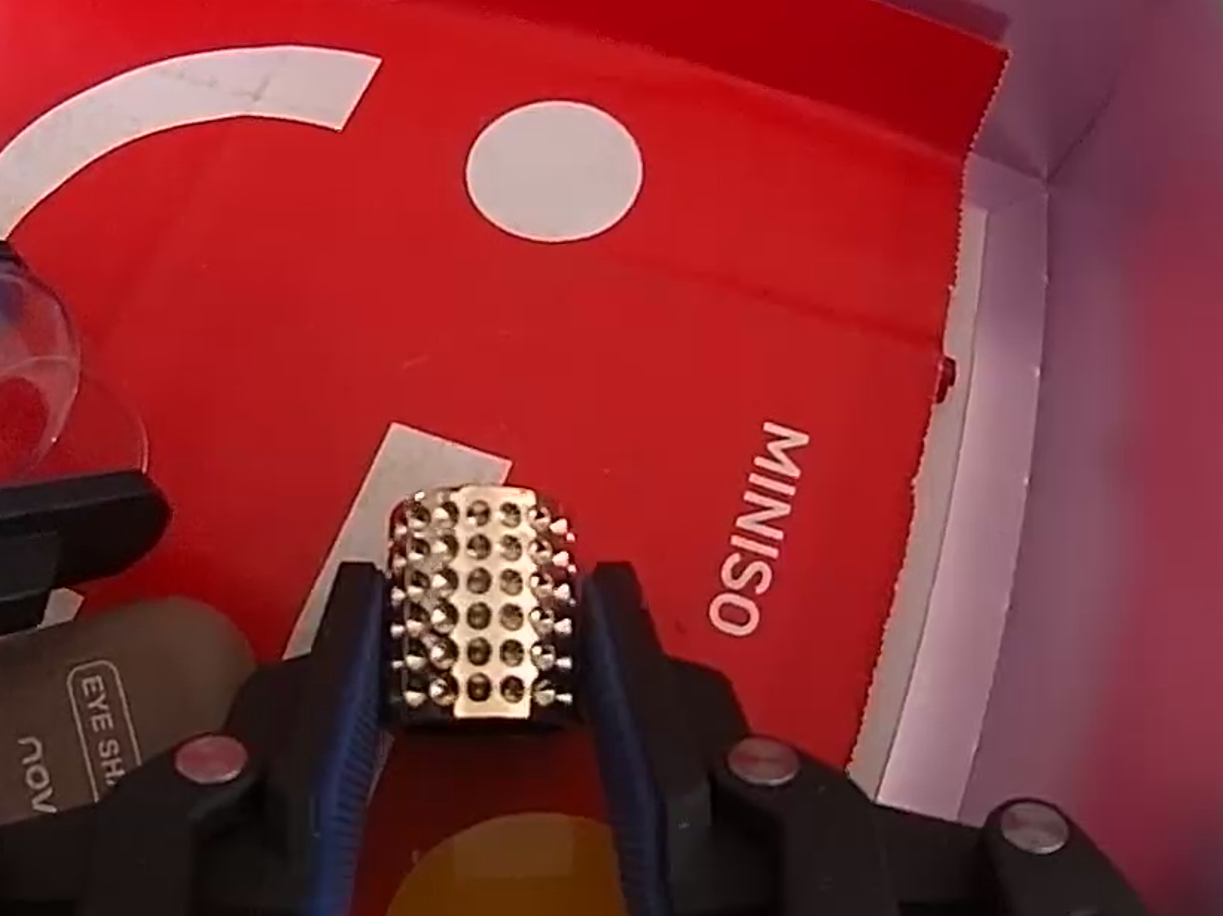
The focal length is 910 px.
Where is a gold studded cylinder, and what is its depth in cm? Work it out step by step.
Pixel: (481, 573)
Edges: (390, 605), (576, 605)
Size in the image = 576 - 390 = 186 px
Real size ~ 2.3 cm
Distance = focal length * real size / size in the image = 910 * 2.3 / 186 = 11.3 cm
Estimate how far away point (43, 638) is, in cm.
11.2
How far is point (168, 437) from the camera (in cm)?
14.5
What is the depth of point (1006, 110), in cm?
15.2
